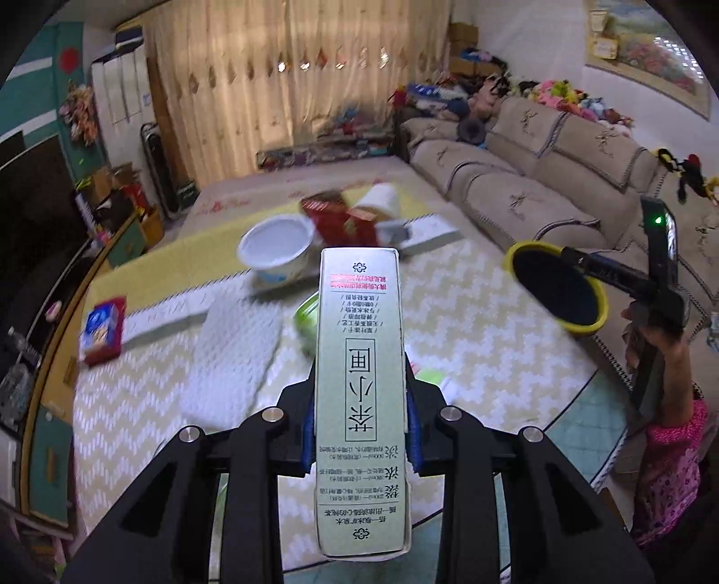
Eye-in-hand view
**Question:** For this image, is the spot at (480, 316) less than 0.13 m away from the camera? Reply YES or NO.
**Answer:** NO

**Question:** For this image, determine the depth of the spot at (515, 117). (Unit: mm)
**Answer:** 1478

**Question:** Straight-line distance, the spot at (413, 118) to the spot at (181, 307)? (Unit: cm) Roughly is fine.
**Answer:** 229

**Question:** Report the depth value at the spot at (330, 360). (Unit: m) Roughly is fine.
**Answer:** 0.09

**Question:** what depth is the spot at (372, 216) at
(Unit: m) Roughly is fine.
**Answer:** 0.28

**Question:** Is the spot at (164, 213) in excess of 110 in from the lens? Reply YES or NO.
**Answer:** NO

